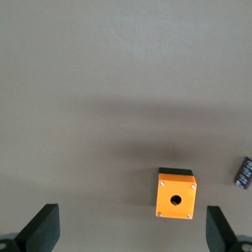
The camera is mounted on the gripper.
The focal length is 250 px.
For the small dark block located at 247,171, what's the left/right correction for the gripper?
20.5 cm to the right.

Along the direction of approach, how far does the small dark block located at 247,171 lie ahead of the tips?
~32.9 cm.

